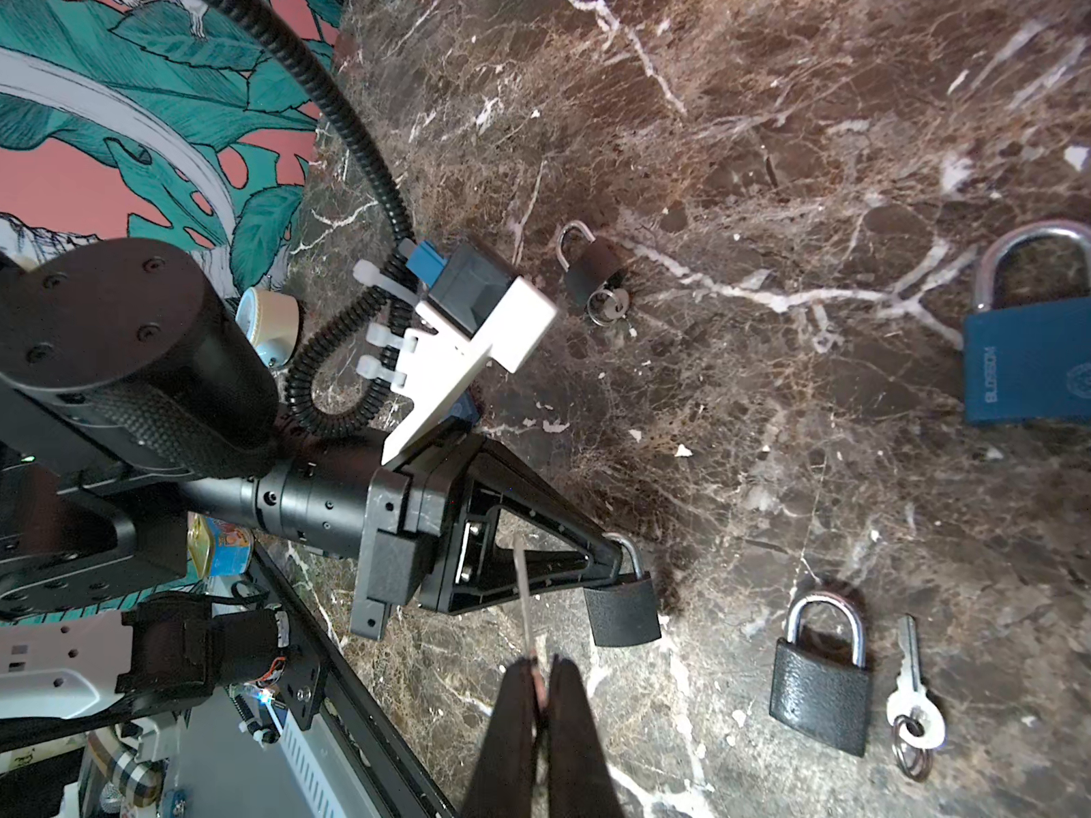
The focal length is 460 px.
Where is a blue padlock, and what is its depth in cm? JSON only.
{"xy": [1052, 359], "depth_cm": 14.1}
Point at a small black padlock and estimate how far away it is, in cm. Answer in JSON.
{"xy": [820, 688], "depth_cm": 17.1}
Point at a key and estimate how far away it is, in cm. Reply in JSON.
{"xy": [906, 703], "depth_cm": 16.2}
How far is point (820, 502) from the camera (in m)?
0.19
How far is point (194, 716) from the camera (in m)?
0.66
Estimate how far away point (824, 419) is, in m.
0.19
